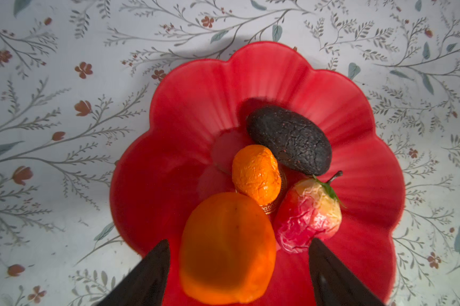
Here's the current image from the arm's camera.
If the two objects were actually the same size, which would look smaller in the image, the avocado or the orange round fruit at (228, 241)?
The avocado.
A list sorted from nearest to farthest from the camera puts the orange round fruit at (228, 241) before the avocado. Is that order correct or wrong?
Correct.
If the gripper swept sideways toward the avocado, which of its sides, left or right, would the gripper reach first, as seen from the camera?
Left.
